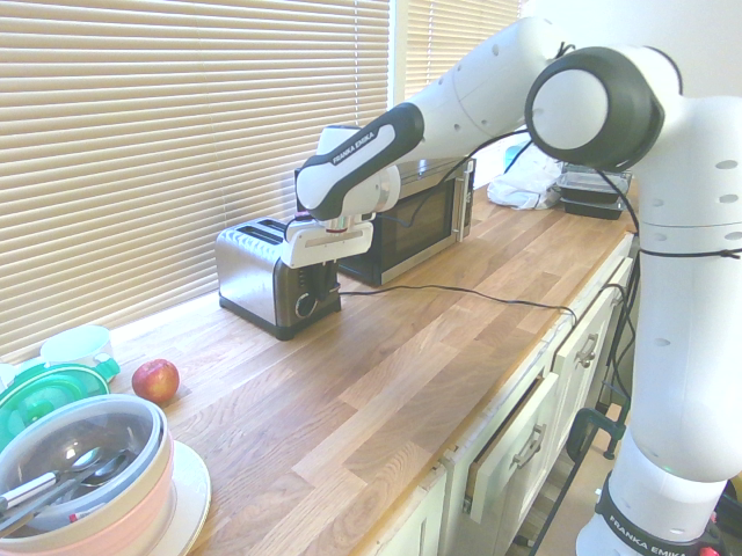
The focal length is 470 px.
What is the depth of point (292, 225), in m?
0.833
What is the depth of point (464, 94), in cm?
55.2
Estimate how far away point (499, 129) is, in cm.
56.7
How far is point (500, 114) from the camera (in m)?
0.545
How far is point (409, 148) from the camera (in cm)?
60.2
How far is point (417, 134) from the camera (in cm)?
58.9
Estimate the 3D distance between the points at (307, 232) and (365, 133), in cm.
26.5
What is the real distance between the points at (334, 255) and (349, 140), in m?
0.303
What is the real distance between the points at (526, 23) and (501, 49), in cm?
3.6
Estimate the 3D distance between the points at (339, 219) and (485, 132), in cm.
34.5
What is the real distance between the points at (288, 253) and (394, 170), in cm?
24.1
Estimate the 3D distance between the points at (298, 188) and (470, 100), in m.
0.295
